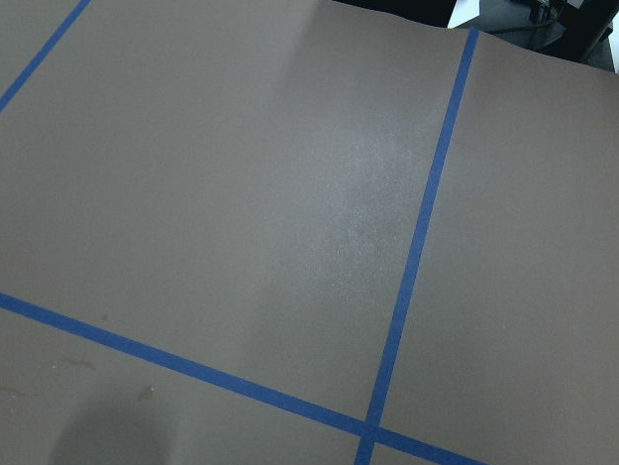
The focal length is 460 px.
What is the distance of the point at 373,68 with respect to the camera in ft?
1.486

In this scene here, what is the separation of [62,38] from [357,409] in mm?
447

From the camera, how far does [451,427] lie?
0.316 meters

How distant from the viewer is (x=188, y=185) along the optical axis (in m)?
0.390

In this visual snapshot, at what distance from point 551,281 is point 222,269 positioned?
0.261 meters

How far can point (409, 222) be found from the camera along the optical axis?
1.254 feet

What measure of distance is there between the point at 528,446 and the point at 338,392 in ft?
0.441

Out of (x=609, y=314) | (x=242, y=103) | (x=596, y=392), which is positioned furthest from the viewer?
(x=242, y=103)

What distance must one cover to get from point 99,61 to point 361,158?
0.273 metres

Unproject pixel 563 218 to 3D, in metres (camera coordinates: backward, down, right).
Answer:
(-0.389, -0.012, 0.216)

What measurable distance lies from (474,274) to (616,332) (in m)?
0.113

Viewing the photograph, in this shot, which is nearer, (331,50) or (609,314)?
(609,314)

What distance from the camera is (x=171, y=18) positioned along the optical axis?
473 millimetres

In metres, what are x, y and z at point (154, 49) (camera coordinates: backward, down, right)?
(-0.454, -0.183, -0.154)

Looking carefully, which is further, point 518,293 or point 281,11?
point 281,11

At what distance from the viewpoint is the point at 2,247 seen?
36.1 centimetres

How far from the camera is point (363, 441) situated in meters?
0.311

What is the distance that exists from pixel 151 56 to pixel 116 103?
0.065 metres

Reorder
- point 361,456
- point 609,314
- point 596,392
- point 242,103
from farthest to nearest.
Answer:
point 242,103, point 609,314, point 596,392, point 361,456

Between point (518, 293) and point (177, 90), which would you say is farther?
point (177, 90)

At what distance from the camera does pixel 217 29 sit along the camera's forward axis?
469mm

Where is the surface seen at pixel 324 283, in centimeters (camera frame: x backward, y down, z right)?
(-35.8, 4.0, 1.2)

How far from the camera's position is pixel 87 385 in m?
0.320
